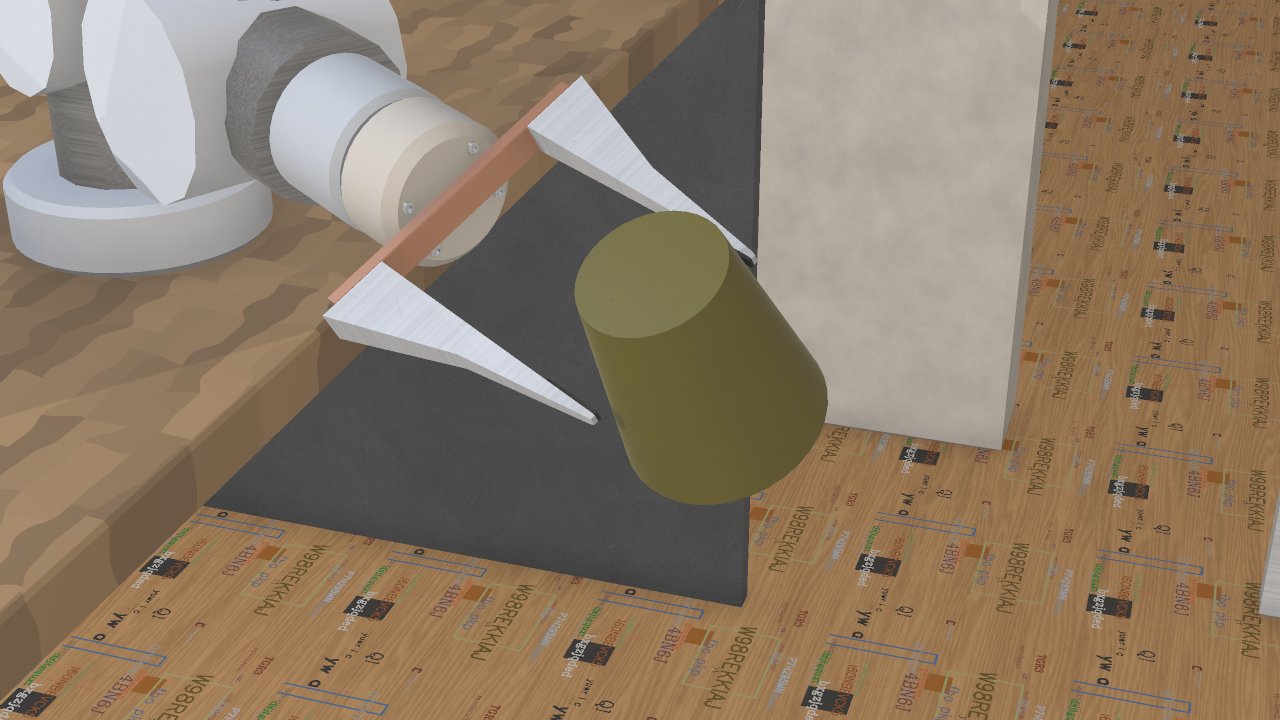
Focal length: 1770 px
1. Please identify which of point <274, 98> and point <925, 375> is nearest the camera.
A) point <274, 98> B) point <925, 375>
A)
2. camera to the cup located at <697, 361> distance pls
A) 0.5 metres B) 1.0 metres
A)
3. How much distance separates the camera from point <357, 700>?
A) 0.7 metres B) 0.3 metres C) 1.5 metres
C)
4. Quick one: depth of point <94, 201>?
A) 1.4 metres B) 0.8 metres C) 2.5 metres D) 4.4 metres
B)
